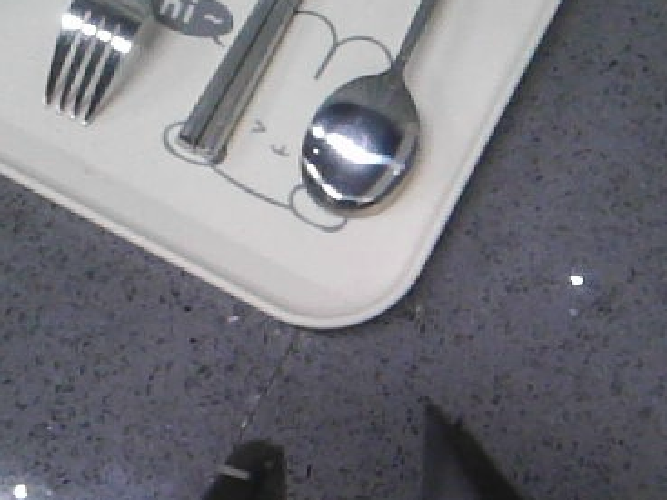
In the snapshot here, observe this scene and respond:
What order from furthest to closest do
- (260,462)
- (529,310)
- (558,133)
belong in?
(558,133) > (529,310) > (260,462)

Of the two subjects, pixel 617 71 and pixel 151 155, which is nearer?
pixel 151 155

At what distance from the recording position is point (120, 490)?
0.263m

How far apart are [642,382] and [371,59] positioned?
0.461ft

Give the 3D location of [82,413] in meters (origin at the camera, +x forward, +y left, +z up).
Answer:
(0.269, 0.075, -0.049)

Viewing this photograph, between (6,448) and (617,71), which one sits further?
(617,71)

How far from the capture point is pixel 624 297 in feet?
0.953

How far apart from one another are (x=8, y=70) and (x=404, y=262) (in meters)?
0.146

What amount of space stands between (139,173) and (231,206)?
3.2 cm

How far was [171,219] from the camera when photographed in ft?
0.945

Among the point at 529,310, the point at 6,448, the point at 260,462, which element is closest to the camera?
the point at 260,462

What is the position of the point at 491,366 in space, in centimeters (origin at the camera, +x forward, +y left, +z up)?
(28.1, -5.0, -3.7)

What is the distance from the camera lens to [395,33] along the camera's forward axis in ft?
1.035

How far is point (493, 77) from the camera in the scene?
1.017 feet

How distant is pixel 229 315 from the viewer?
28.1 cm

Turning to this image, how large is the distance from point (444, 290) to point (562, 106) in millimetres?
80

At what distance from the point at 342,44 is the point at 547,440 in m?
0.149

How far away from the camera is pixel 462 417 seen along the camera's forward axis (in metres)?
0.275

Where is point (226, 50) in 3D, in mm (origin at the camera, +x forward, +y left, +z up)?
(309, 37, 69)

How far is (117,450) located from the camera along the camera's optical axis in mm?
266

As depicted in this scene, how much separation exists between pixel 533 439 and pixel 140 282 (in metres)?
0.132

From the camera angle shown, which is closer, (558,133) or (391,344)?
(391,344)

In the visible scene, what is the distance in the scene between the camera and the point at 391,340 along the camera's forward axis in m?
0.282
